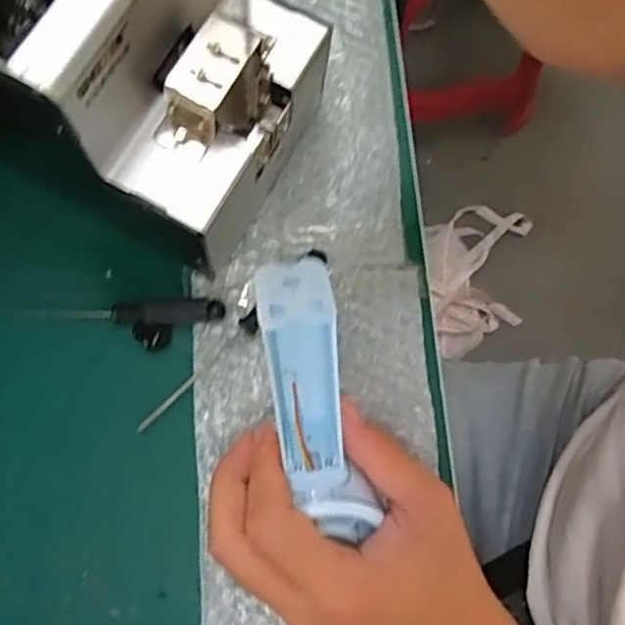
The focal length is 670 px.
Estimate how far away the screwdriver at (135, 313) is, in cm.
36.2
